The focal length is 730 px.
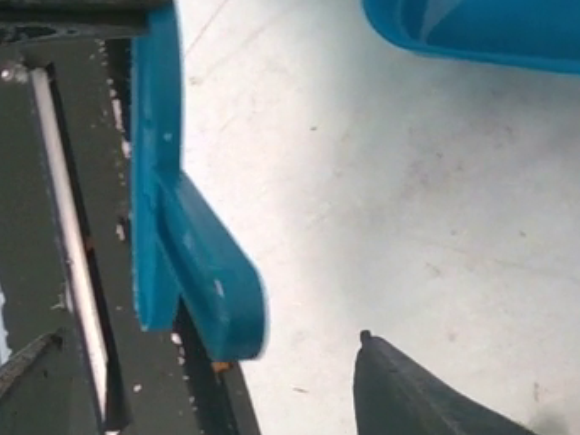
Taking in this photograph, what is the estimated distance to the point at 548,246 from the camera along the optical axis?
0.885ft

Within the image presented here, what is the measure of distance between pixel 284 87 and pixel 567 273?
153 millimetres

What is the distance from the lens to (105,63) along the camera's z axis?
41.8cm

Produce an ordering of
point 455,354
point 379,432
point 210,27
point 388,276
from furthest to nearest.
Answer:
point 210,27 > point 388,276 > point 455,354 > point 379,432

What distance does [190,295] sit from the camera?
0.494 feet

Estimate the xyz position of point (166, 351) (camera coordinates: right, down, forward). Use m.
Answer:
(-0.060, 0.065, 0.348)

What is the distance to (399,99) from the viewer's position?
31.4 cm

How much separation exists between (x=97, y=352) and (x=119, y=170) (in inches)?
3.91

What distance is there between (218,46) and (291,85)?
0.177 feet

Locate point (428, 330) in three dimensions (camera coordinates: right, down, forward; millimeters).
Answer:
(53, 44, 285)

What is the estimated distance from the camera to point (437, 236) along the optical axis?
0.959ft

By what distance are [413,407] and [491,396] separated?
6.91 inches

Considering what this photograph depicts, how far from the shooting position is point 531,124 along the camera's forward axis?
283 mm

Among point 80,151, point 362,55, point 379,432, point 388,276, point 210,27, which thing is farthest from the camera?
point 80,151

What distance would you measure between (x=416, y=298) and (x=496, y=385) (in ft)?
0.15

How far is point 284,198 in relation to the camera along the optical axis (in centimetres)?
33.4

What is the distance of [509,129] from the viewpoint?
0.29 metres

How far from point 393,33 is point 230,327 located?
0.690 ft

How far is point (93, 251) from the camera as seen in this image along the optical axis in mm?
391

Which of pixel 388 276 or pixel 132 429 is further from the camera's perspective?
pixel 132 429

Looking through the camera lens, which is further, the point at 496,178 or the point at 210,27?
the point at 210,27

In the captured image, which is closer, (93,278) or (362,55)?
(362,55)

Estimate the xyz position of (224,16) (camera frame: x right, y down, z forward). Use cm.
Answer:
(-3.5, -10.2, 37.8)
